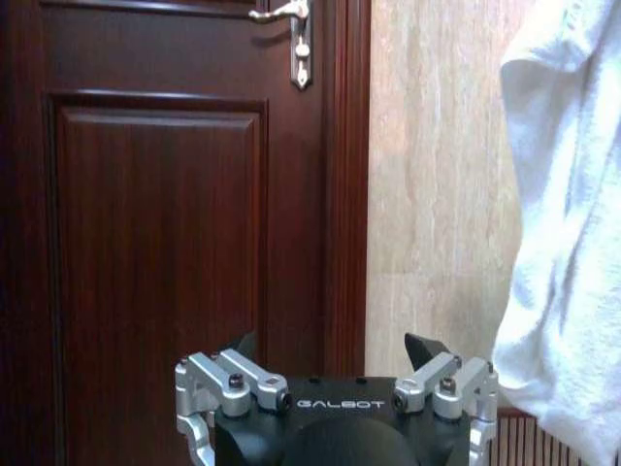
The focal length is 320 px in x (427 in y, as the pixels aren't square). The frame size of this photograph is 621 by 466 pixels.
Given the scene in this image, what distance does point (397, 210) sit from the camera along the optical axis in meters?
0.597

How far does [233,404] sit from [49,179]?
2.378 feet

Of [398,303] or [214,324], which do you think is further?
[214,324]

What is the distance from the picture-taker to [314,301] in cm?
68.8

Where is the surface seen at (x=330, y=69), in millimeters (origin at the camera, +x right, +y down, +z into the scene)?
(27, -239, 608)

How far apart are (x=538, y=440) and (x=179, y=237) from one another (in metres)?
0.781

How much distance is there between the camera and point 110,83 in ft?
2.095

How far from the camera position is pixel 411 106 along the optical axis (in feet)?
1.942

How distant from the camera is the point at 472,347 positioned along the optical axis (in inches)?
24.37

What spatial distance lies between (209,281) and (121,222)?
0.200m

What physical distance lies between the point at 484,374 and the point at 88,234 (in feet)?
2.443

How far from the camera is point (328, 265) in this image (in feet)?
1.957

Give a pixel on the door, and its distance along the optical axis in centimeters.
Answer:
(155, 223), 66.1 centimeters

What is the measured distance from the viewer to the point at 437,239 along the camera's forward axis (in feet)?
1.986

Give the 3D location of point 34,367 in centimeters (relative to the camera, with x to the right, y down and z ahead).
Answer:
(-58.2, 20.5, 64.8)

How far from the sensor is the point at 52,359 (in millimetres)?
653

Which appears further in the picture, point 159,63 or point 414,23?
point 159,63
